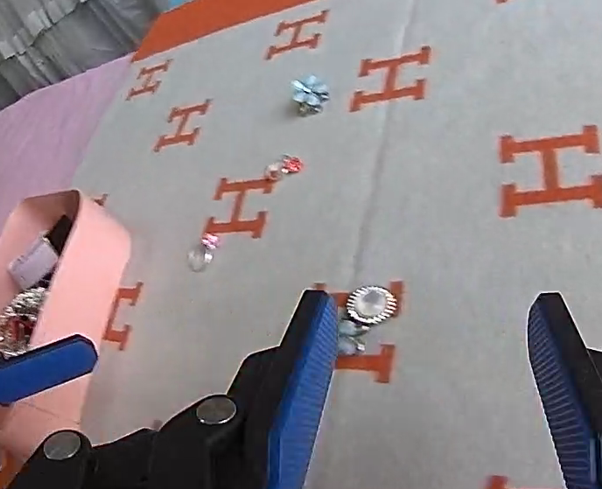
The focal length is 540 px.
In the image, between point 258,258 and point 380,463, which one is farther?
point 258,258

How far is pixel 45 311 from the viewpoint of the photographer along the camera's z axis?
0.963 feet

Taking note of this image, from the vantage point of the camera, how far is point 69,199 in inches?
14.33

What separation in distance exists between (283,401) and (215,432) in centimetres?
1.3

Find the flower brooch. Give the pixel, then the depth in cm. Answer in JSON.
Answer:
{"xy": [369, 303], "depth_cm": 23.0}

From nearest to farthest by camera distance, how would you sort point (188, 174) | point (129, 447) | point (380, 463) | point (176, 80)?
point (129, 447), point (380, 463), point (188, 174), point (176, 80)

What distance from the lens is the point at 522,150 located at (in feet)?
0.738

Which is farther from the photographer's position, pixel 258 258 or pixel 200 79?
pixel 200 79

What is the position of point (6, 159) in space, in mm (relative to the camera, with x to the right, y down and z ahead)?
(-646, -154, 1021)

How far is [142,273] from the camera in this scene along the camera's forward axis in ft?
1.100

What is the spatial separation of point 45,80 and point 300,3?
1.758m

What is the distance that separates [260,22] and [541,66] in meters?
0.258

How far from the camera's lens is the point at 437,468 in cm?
18.2

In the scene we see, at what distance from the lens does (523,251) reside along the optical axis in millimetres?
203

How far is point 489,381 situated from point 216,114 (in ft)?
0.899

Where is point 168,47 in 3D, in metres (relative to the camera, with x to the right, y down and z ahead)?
(-0.139, -0.188, 0.497)

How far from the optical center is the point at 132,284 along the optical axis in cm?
33.5

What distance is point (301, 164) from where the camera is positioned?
11.80 inches
